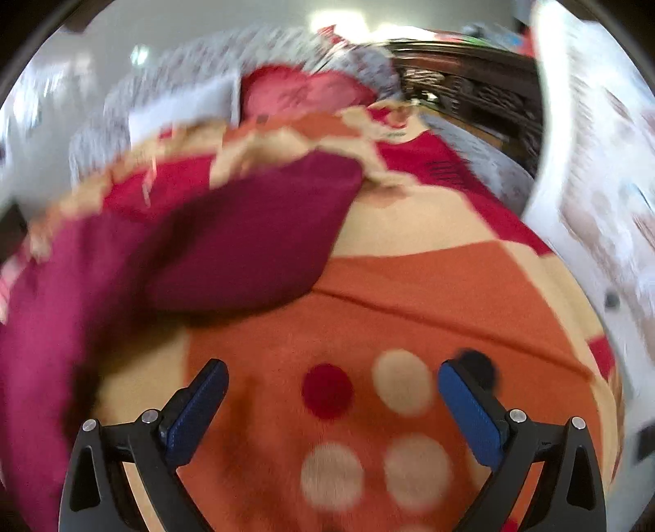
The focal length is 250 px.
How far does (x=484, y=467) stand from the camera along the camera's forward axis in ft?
0.294

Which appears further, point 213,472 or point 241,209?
point 241,209

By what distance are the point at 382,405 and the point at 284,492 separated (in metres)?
0.073

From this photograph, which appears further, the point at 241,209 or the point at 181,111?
the point at 181,111

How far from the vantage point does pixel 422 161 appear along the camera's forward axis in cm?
31.7

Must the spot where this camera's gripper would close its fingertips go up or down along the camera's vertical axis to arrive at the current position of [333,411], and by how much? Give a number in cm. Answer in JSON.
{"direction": "down", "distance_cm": 2.9}

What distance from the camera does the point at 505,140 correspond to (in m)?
0.584

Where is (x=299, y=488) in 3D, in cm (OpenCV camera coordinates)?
(-1.6, 10.4, 10.2)

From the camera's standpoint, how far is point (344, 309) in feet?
0.527

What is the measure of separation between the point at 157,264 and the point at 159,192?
0.267 meters

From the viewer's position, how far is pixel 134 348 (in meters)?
0.138

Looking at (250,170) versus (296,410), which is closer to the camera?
(296,410)

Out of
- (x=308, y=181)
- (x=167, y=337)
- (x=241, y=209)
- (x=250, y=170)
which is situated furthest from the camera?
(x=250, y=170)

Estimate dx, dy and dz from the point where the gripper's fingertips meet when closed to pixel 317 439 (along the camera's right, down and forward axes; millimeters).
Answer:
(-7, 43, -12)

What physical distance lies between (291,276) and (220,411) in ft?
0.314

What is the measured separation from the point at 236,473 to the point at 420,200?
25.8 centimetres

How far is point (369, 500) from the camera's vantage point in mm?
93

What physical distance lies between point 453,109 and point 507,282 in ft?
3.002

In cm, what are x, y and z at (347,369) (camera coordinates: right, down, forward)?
(1.0, 4.5, 13.9)

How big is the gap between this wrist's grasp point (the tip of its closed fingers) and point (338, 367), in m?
0.014

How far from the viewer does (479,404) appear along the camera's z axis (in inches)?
2.81

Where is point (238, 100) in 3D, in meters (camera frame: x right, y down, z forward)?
(-0.280, -0.582, 0.574)

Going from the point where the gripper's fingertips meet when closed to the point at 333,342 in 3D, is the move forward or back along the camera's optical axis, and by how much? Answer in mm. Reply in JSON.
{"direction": "forward", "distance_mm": 21}

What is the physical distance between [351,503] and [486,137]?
3.354ft

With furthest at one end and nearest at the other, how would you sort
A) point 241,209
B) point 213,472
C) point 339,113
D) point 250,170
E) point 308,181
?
point 339,113 → point 250,170 → point 308,181 → point 241,209 → point 213,472

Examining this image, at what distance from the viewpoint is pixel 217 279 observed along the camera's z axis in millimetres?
139

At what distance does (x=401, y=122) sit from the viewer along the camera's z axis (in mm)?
427
